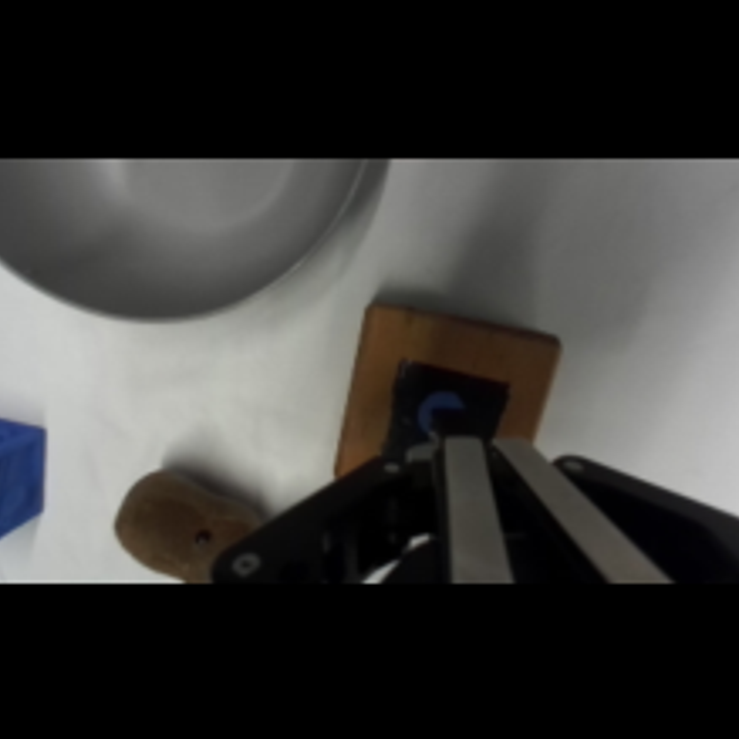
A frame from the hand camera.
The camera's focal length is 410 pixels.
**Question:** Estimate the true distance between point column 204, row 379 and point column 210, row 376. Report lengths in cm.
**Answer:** 0.4

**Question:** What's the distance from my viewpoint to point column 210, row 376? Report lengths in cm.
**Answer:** 22.7

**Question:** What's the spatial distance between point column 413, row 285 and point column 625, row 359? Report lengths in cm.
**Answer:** 11.7

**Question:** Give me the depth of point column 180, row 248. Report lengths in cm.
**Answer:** 20.5

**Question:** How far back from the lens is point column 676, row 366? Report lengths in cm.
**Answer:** 21.1

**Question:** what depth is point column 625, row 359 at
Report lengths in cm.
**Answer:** 21.1

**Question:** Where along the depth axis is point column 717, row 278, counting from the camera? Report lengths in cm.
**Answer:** 20.1

